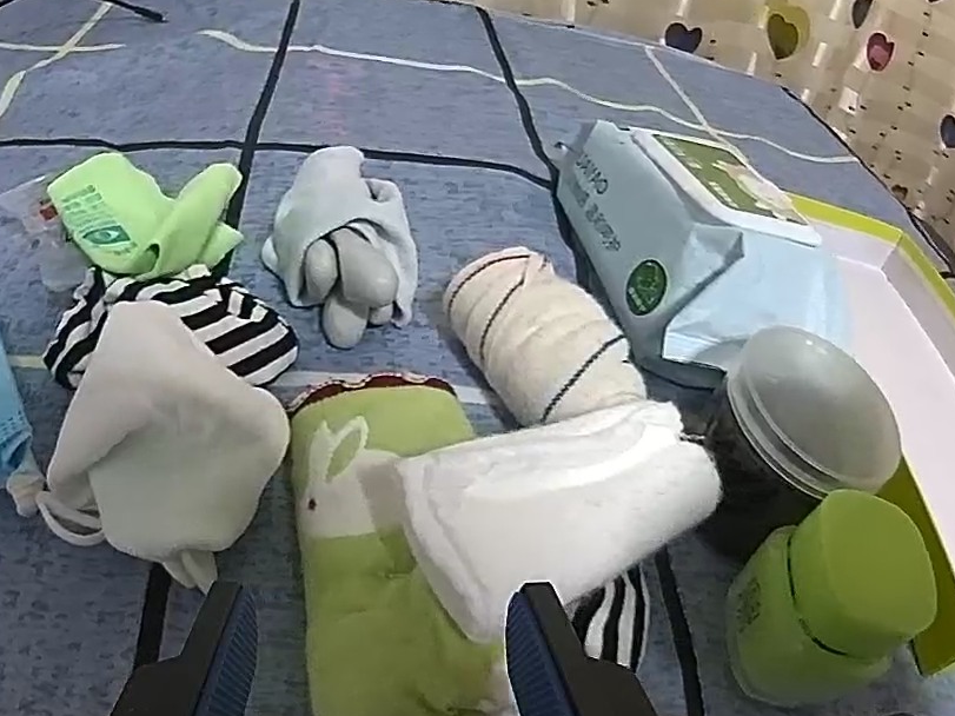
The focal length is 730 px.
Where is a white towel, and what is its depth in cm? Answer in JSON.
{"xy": [563, 502], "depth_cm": 17.7}
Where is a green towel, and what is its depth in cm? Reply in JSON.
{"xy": [399, 688], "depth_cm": 16.3}
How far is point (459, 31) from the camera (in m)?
0.522
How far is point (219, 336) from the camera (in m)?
0.233
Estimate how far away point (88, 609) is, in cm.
19.4
